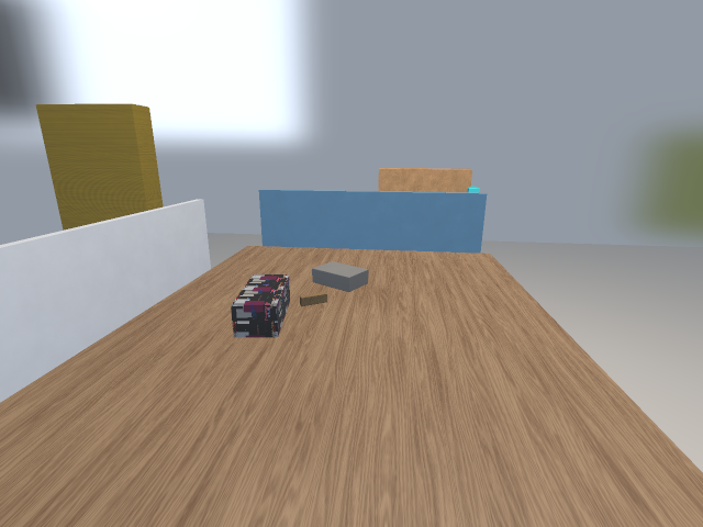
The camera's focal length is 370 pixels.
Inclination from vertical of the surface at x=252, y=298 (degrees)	90°
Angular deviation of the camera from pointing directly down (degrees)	73°
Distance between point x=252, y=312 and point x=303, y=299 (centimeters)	15.6 centimetres
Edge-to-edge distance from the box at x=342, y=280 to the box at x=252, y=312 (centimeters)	11.8 centimetres
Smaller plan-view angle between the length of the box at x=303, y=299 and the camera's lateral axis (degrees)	25°
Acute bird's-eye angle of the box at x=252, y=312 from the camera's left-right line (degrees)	88°
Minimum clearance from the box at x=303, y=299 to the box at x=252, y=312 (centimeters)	2.3 centimetres
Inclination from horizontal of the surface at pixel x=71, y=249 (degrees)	90°
